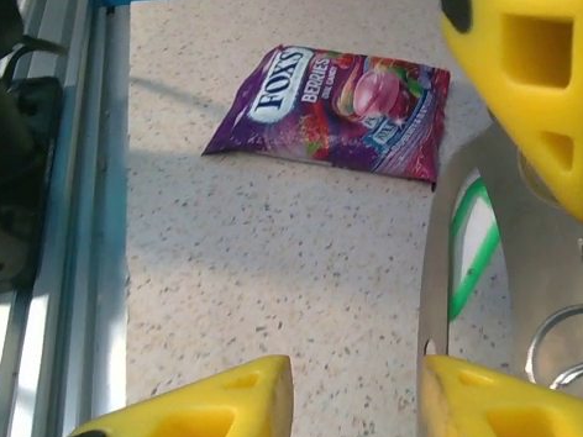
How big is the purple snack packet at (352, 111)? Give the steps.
Real size ≈ 16.1 cm
Opposite edges: (237, 98), (443, 123)
Apparent size = √((443 - 237)² + (123 - 98)²) = 208 px
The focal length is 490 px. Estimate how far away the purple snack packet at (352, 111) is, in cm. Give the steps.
Depth = focal length × real size / apparent size = 490 × 16.1 / 208 = 37.9 cm
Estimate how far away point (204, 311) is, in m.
0.262
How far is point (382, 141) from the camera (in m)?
0.330
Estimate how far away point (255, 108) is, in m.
0.351
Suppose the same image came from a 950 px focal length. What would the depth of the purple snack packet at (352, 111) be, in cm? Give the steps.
Depth = focal length × real size / apparent size = 950 × 16.1 / 208 = 73.5 cm
